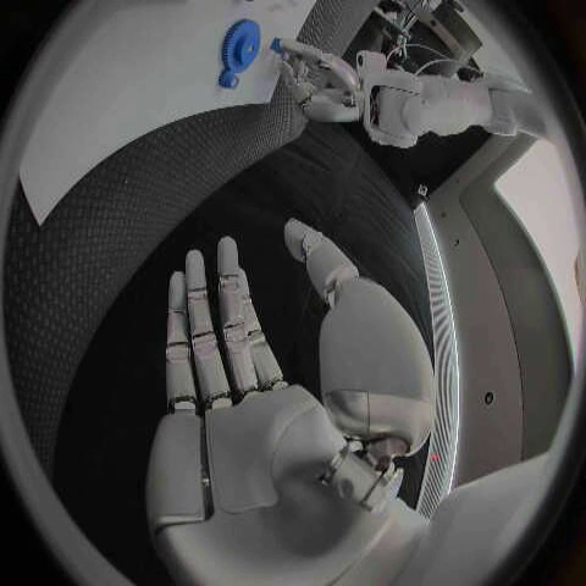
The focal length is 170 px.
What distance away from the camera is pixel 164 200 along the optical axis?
186 millimetres

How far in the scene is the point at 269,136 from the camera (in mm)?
374

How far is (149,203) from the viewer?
160mm

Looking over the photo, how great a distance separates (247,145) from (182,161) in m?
0.191

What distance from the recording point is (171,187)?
0.608ft

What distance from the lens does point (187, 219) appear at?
0.885 ft

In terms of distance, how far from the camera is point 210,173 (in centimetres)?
25.9

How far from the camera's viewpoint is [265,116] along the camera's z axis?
28.9 cm

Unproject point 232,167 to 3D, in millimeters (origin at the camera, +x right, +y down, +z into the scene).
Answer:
(-126, -226, 319)

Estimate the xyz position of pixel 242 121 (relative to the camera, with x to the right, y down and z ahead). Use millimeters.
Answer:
(-86, -257, 237)

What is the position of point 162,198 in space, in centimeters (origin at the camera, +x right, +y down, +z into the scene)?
(-18.0, -10.8, 18.1)

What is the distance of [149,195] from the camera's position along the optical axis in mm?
154

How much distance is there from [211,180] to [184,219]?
8.1cm

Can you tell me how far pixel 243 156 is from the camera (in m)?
0.331

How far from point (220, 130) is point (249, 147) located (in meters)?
0.138
